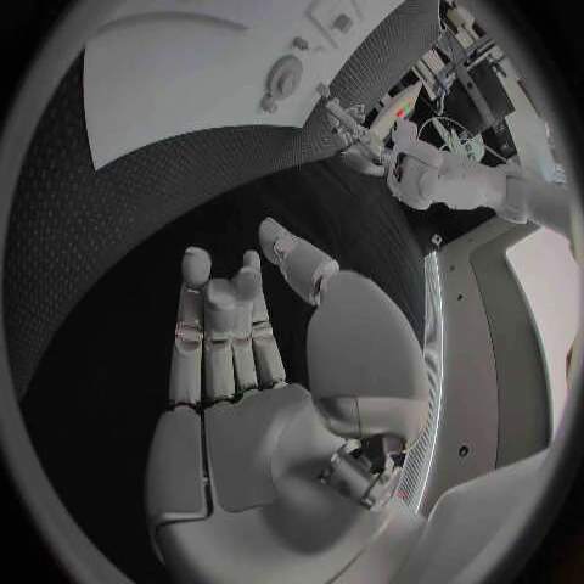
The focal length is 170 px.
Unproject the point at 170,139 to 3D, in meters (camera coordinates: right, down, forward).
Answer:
(-0.133, -0.140, 0.128)

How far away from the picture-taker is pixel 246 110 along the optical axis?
17.5 centimetres

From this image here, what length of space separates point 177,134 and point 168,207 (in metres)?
0.11

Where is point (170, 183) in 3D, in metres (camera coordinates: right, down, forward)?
(-0.166, -0.124, 0.179)

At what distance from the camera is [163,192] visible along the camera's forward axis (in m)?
0.18

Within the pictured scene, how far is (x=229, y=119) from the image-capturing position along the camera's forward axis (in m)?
0.17

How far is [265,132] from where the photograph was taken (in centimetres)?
25.3

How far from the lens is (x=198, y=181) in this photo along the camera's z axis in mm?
228

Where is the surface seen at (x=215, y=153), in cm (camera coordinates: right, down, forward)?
(-11.2, -17.3, 20.9)

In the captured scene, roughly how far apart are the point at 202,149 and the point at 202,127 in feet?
0.11

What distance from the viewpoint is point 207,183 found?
0.819 ft

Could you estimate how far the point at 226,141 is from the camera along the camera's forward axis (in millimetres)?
206

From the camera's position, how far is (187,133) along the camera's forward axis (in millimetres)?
140

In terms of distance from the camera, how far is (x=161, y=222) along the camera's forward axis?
0.709ft
